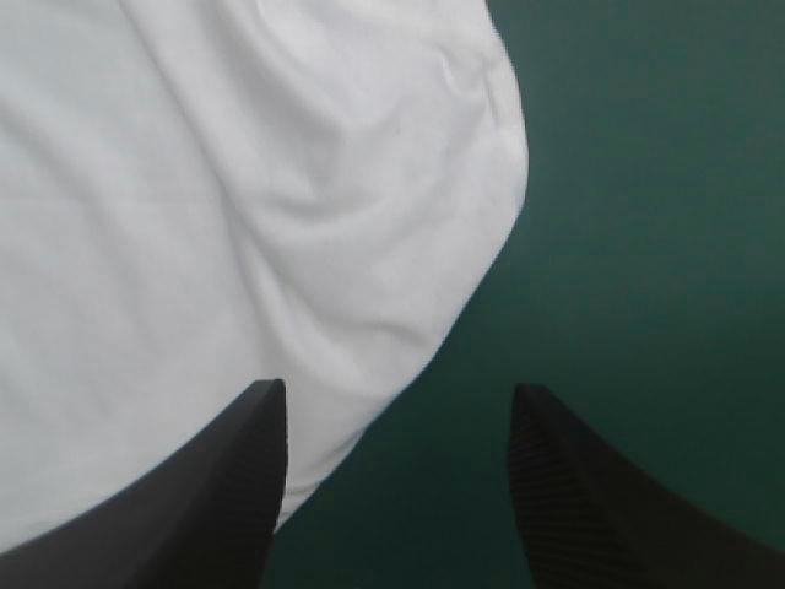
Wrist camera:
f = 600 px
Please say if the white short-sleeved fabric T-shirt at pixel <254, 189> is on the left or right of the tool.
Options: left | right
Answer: left
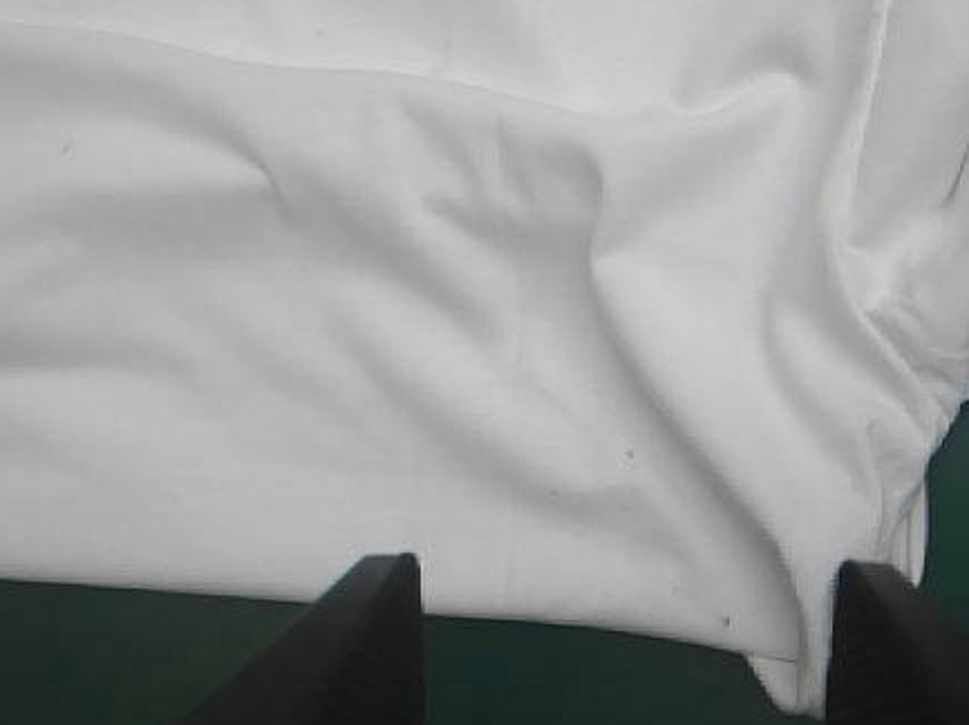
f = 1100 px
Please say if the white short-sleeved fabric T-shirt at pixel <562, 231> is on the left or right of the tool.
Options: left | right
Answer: left
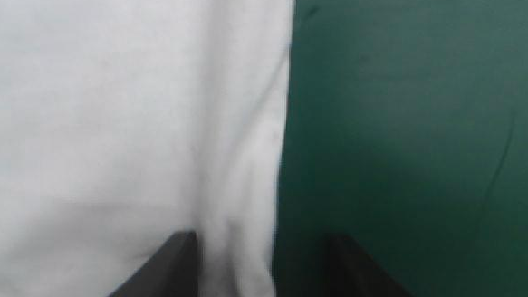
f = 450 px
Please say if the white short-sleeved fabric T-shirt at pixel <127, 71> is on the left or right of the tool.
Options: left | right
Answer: left
